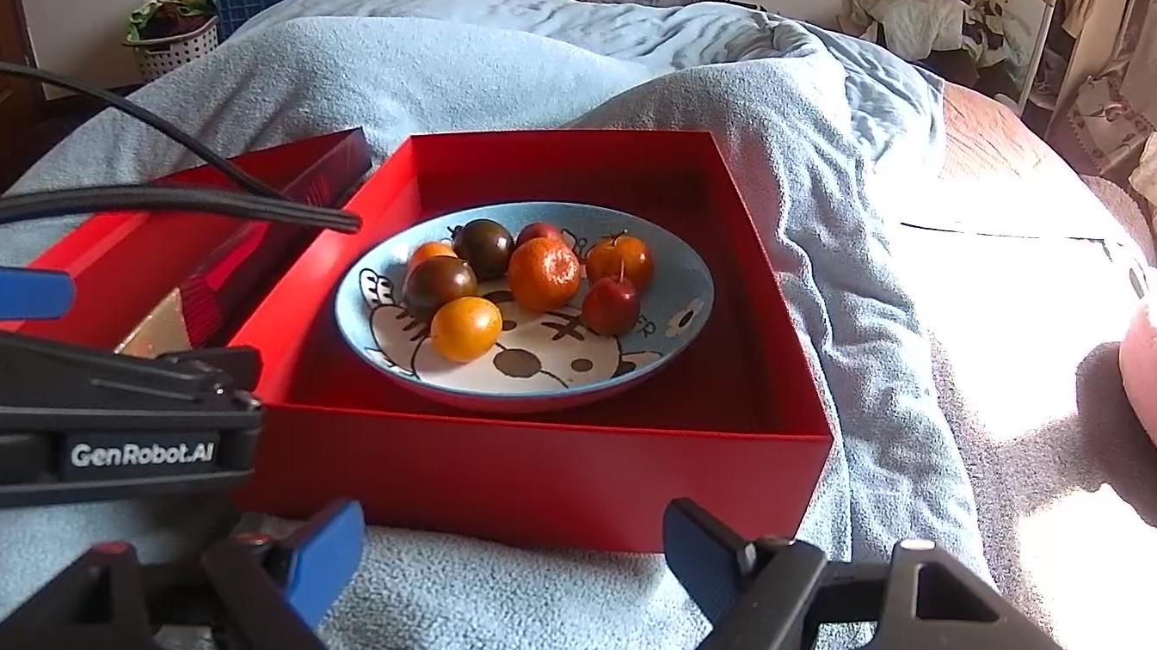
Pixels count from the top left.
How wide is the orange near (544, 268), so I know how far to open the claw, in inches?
I'd say 1.6 inches.
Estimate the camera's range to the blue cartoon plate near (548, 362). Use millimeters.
About 333 millimeters.
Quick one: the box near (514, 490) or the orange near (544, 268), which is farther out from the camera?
That's the orange.
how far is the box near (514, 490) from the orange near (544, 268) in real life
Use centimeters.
Approximately 16.3 centimeters.
